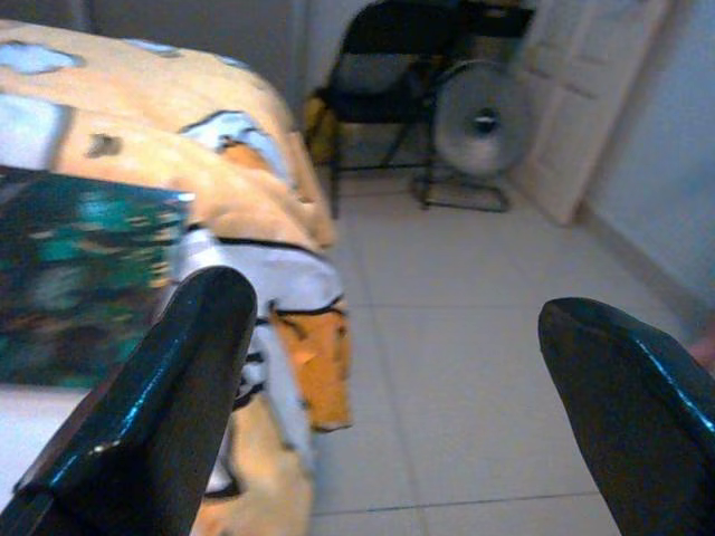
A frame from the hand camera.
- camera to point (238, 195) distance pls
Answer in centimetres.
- Approximately 35.9 centimetres.
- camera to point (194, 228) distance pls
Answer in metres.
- Approximately 0.311 metres.
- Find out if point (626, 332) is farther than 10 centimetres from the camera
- No.
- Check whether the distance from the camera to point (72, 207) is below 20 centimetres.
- No.
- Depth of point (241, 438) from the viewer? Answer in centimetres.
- Approximately 27.4 centimetres.
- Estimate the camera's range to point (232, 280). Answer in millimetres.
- Approximately 97 millimetres.
